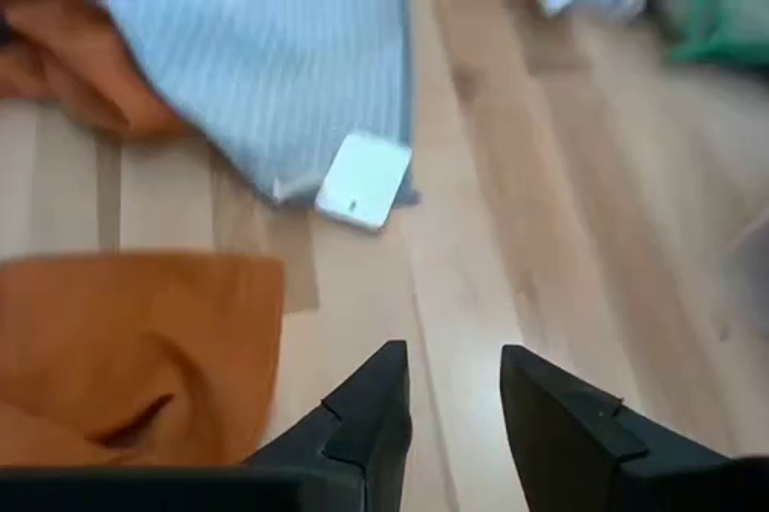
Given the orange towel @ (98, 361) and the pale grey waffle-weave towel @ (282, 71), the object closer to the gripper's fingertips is the orange towel.
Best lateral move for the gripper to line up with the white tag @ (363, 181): left.
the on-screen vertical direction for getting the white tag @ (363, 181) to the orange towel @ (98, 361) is down
